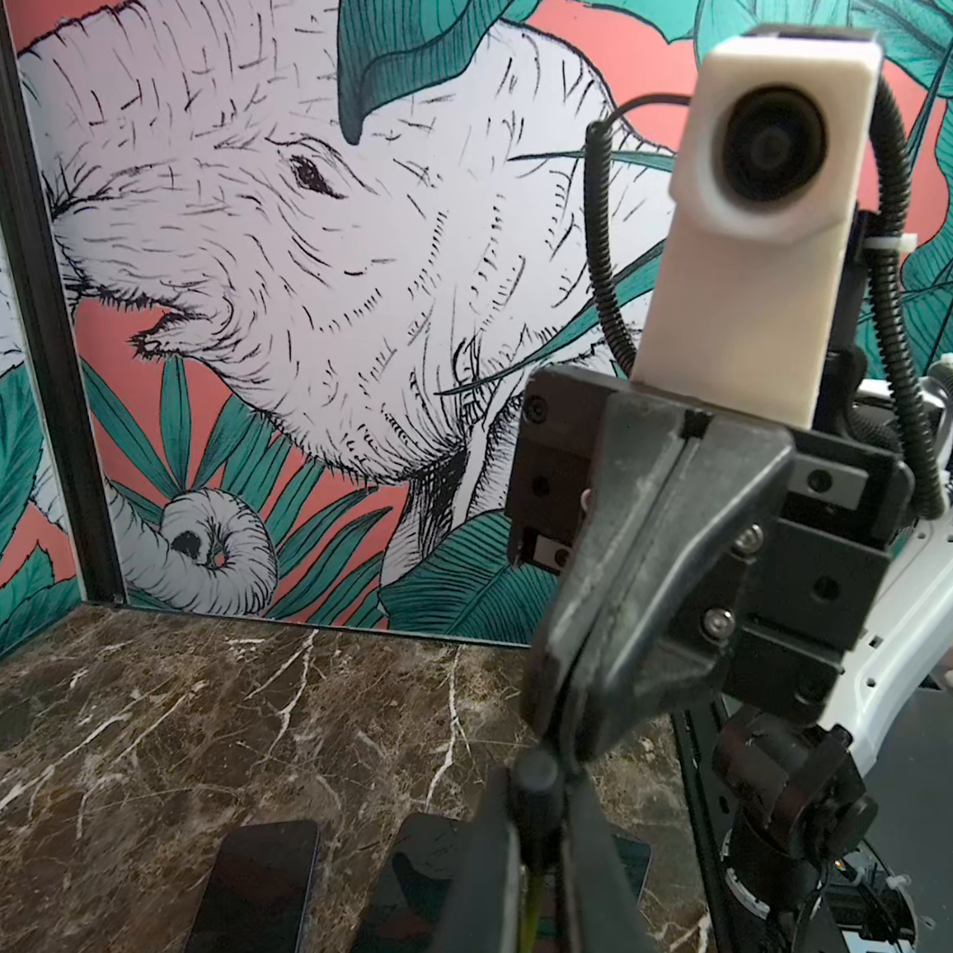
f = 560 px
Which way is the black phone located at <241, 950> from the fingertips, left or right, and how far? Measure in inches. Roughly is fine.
left: 8in
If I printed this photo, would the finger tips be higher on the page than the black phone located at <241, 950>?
yes
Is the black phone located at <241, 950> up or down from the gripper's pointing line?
down
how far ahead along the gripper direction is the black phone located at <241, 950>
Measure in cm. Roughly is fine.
13cm
